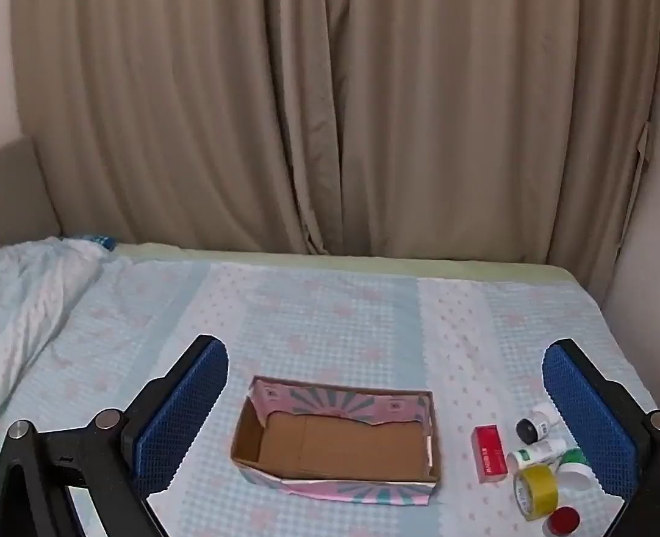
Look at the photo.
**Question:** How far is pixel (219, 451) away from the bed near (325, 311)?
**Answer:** 444 millimetres.

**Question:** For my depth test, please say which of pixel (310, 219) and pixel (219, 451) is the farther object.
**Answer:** Pixel (310, 219).

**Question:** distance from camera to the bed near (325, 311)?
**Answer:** 943 millimetres.

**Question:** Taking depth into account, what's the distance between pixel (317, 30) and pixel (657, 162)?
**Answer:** 976 millimetres.

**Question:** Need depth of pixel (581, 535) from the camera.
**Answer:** 407 millimetres.

